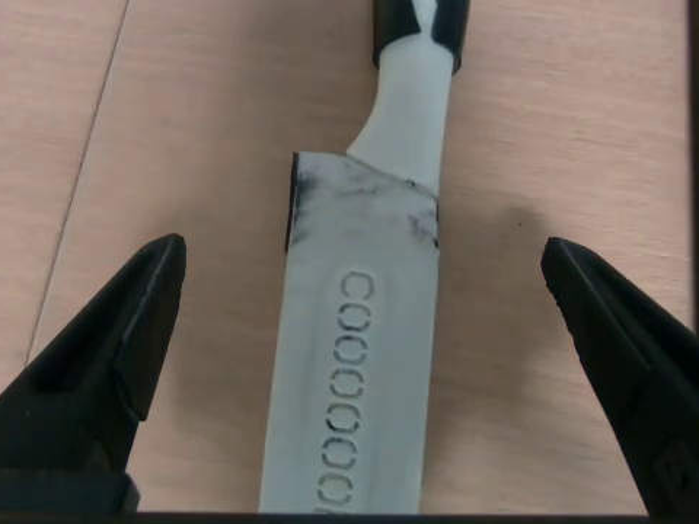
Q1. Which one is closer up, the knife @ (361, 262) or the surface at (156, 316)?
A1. surface at (156, 316)

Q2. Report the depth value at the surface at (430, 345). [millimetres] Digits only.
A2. 125

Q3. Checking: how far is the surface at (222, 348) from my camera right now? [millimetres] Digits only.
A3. 132

